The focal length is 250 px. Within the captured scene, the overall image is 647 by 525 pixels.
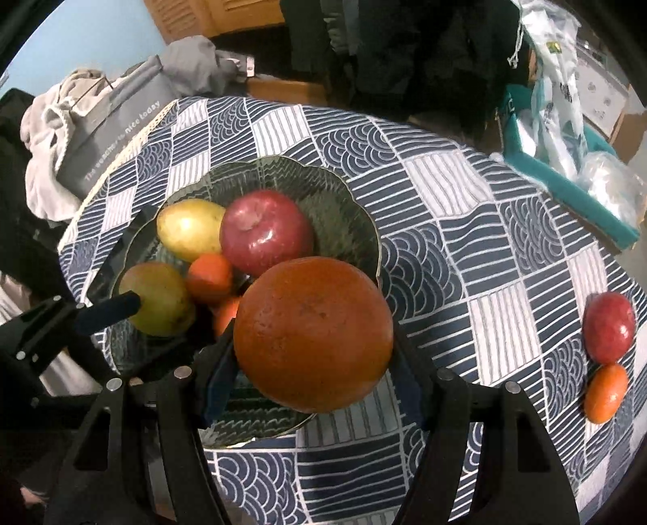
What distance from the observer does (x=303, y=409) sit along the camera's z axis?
8.7 cm

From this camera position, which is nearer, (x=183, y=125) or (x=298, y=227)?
(x=298, y=227)

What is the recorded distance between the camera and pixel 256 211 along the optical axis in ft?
0.57

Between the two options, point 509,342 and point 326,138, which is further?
point 326,138

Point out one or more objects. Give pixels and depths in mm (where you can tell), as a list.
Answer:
- grey bag (117, 133): 344 mm
- teal tray (566, 182)
- tangerine (607, 392)
- dark glass plate (356, 210)
- red apple (265, 234): 169 mm

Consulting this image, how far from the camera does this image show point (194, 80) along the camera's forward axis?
0.51 m

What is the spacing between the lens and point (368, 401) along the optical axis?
140mm

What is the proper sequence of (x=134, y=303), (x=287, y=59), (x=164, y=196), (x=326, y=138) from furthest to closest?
1. (x=287, y=59)
2. (x=164, y=196)
3. (x=326, y=138)
4. (x=134, y=303)

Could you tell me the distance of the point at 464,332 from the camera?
15.1 centimetres

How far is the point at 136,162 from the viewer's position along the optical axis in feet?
1.07

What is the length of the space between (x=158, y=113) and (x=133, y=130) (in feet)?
0.21

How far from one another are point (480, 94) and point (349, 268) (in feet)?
1.64

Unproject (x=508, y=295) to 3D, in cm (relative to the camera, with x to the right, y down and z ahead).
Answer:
(16.1, 2.8, 15.7)

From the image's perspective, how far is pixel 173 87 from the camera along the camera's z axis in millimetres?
394

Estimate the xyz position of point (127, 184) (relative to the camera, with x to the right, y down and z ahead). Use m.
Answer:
(-0.318, -0.132, 0.327)

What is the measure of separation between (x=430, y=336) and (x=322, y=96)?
2.267 ft

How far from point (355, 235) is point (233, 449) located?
0.618 feet

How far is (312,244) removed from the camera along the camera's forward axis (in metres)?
0.19
